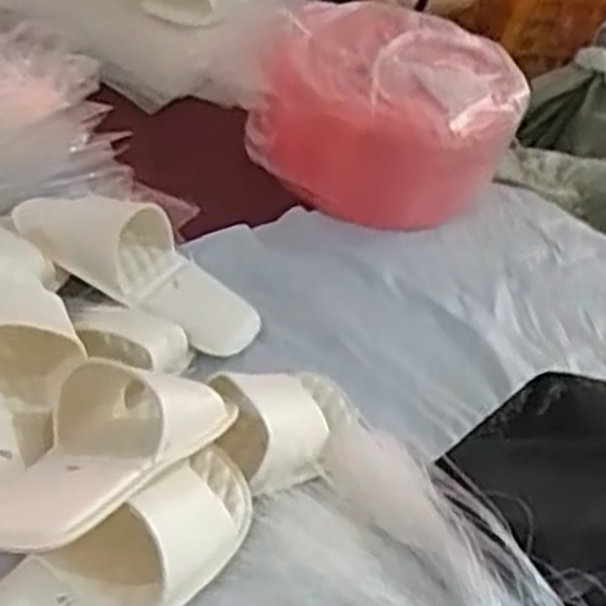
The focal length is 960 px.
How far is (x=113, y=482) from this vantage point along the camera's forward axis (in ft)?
1.881

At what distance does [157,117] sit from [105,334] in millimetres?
460

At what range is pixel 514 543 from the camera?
67.5cm

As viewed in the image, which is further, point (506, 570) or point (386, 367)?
point (386, 367)

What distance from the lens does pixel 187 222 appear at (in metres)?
0.945

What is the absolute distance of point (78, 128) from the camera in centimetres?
96.1

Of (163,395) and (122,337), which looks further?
(122,337)

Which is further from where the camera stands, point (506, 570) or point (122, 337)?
point (122, 337)

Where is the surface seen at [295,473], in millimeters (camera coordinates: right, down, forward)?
(-6, 130, 731)

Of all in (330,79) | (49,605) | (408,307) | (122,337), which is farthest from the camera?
(330,79)

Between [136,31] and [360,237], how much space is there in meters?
0.423

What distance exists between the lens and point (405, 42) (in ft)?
3.608

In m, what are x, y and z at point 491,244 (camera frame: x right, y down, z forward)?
(0.202, -0.063, 1.079)

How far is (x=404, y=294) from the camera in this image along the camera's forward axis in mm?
962

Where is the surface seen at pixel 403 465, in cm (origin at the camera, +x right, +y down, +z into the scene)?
(7.5, 12.3, 73.4)

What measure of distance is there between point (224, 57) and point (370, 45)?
19.1cm

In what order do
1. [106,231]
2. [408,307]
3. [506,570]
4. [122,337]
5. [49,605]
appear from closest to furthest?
[49,605] → [506,570] → [122,337] → [106,231] → [408,307]

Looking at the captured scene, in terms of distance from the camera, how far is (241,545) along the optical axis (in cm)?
66.2

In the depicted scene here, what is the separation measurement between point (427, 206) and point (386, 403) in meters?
0.300

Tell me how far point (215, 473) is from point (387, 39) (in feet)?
2.029

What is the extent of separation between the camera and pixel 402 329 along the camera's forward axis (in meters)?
0.911

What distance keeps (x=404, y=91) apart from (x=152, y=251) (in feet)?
1.077

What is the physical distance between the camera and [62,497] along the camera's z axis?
0.561m
